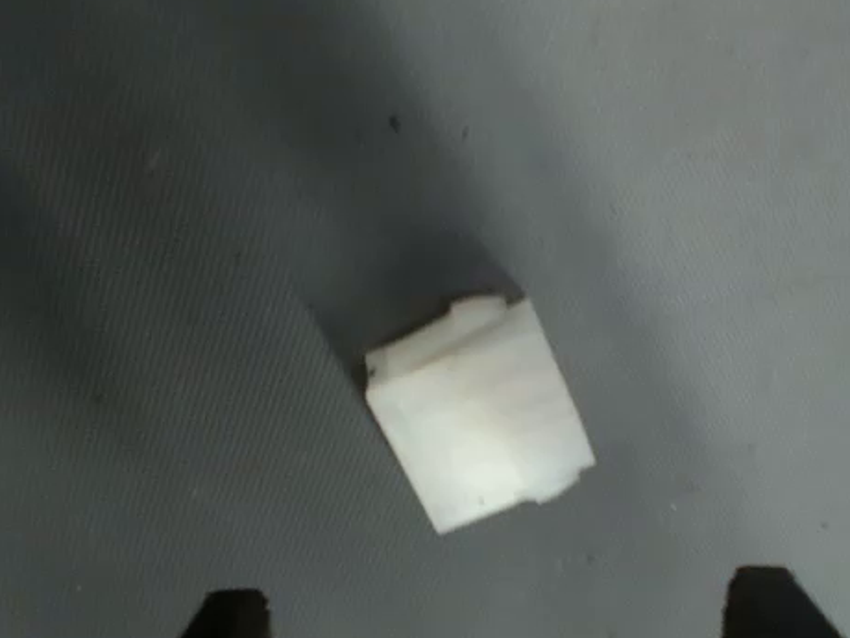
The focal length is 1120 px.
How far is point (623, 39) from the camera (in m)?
0.140
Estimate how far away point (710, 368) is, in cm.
16.2
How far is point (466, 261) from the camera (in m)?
0.150
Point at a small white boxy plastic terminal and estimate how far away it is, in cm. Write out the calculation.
Position in the image: (470, 400)
Endpoints: (436, 320), (513, 503)
Apparent span = sqrt((513 - 436)^2 + (503 - 320)^2) = 199 px
Physical span: about 2.9 cm
Distance = focal length * physical span / apparent span = 1120 * 2.9 / 199 = 16.3 cm
